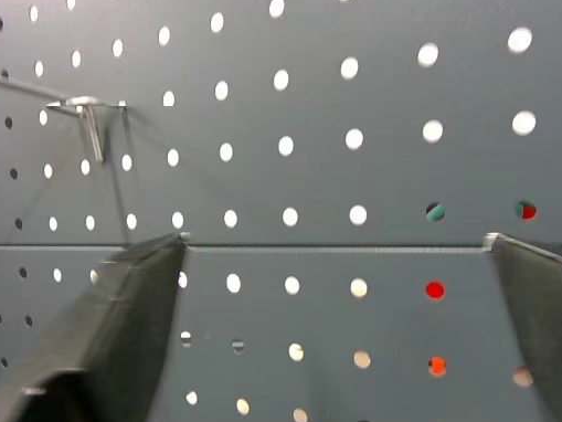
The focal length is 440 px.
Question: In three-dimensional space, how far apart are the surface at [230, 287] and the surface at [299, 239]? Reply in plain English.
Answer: Looks like 3.7 centimeters.

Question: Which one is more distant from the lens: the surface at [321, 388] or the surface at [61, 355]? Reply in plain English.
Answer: That would be the surface at [321, 388].

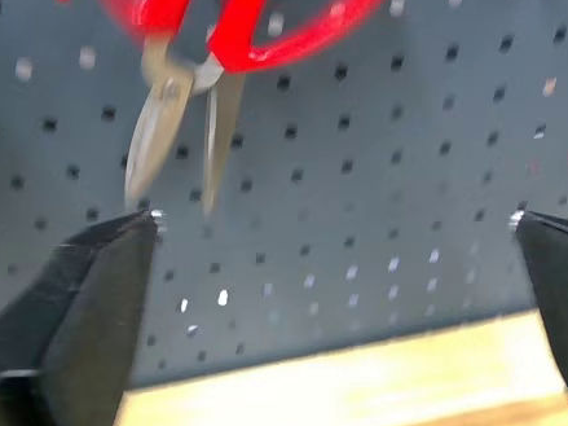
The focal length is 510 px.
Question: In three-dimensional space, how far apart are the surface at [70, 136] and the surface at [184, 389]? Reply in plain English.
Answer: Looks like 18.6 centimeters.

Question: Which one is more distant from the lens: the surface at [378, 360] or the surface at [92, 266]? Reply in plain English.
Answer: That would be the surface at [378, 360].

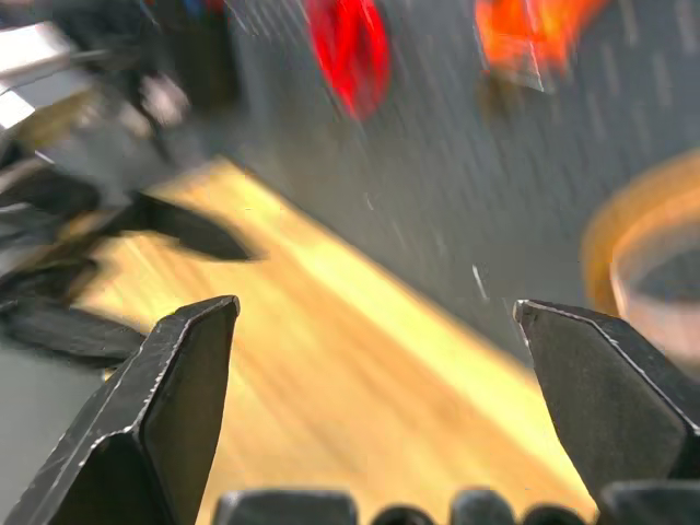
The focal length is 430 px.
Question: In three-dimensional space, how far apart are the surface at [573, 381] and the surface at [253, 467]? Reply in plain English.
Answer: Looks like 29.9 centimeters.

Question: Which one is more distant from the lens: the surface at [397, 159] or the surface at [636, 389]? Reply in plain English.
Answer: That would be the surface at [397, 159].

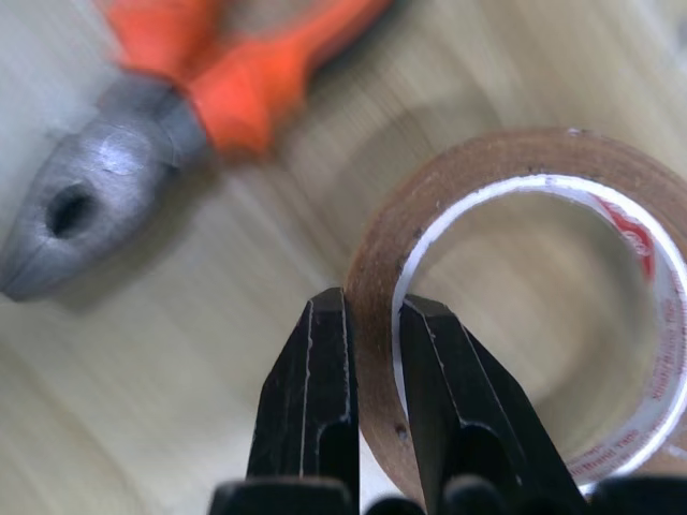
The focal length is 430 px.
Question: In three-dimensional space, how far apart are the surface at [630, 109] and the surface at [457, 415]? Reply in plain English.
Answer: Looks like 12.2 centimeters.

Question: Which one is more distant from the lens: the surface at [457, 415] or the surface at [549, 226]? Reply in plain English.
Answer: That would be the surface at [549, 226].

